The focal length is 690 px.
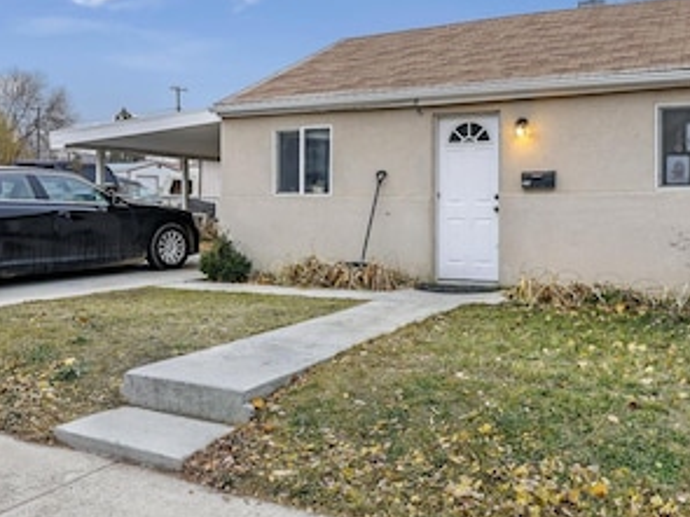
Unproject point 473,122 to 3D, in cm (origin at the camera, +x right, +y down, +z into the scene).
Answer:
(158, -165, 820)

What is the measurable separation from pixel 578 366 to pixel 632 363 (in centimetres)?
39

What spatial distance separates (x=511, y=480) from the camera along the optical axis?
298 centimetres

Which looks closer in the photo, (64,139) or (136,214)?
(136,214)

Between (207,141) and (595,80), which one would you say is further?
(207,141)

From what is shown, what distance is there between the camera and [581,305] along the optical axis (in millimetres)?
6742

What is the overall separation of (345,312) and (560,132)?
10.6 feet

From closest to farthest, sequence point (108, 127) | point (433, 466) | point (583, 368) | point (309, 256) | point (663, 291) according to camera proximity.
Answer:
point (433, 466) < point (583, 368) < point (663, 291) < point (309, 256) < point (108, 127)

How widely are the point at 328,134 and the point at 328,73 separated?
1264 mm

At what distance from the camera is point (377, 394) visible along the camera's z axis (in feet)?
13.5

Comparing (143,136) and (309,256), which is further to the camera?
(143,136)

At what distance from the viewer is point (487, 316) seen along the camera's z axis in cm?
630

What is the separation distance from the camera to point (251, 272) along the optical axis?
9.74 meters

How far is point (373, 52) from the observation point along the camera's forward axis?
34.9 feet

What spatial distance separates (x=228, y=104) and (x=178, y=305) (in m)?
3.64

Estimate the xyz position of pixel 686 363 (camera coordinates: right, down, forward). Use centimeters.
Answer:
(231, 71, 444)

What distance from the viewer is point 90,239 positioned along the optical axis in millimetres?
9699

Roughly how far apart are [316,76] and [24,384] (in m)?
6.40

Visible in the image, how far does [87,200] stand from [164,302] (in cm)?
302

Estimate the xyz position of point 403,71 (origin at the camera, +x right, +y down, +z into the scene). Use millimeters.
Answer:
(806, -2513, 9140)

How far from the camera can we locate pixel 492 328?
5765 mm

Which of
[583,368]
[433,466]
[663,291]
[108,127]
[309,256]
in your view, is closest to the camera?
[433,466]

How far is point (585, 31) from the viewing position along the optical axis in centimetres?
887
